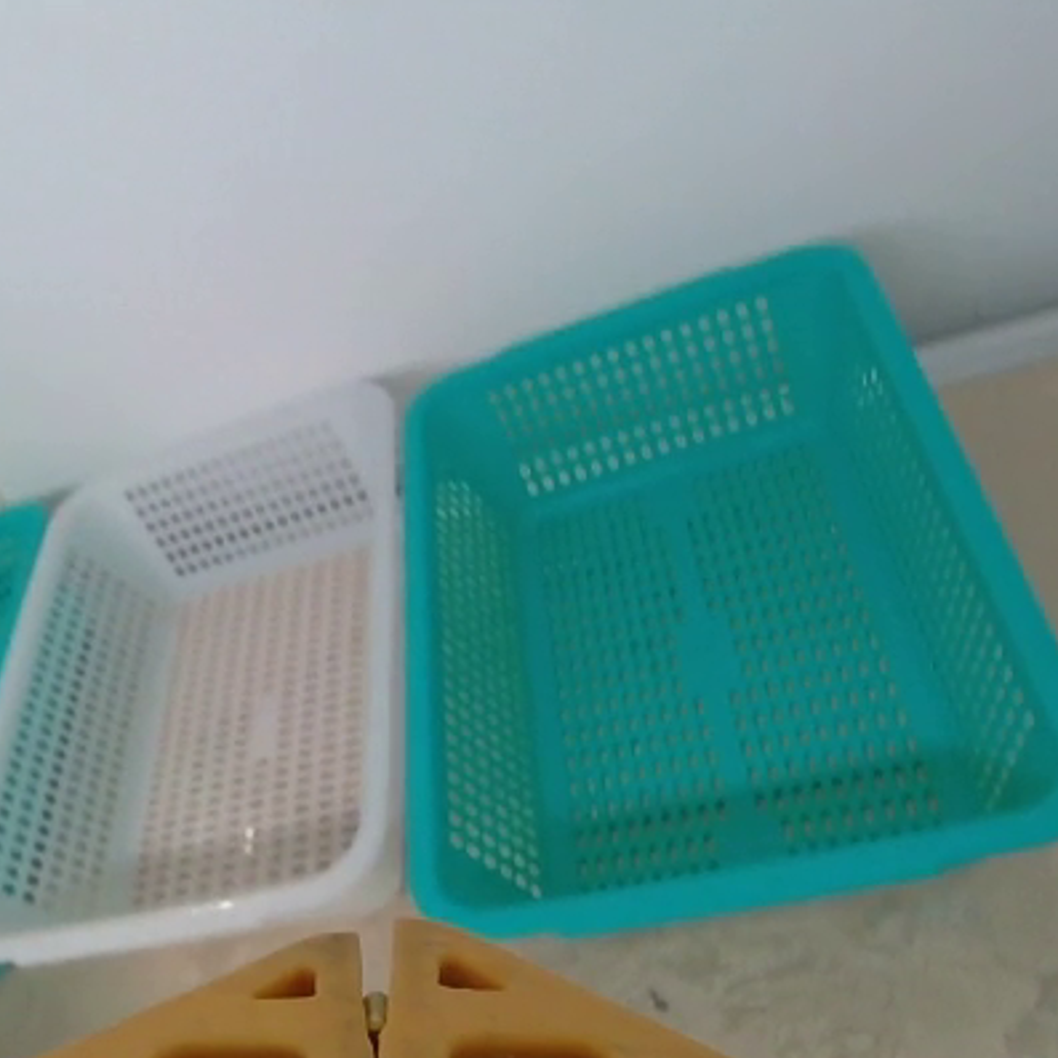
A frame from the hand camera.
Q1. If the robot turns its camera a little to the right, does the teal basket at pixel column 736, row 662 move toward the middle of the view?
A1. yes

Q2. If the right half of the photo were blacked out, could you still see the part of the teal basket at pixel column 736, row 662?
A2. no

